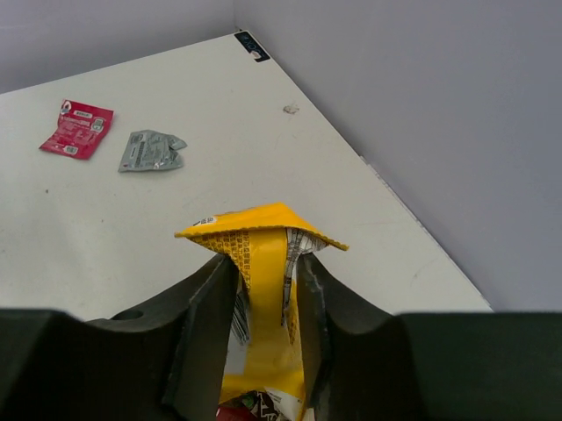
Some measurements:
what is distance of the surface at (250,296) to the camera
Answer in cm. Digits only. 13.1
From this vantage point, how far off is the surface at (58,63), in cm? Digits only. 66.7
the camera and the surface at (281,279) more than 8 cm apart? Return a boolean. true
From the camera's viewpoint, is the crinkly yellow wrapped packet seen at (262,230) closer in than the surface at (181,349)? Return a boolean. false
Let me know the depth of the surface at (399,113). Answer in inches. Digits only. 20.2
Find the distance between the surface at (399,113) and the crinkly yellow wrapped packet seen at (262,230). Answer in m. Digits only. 0.459
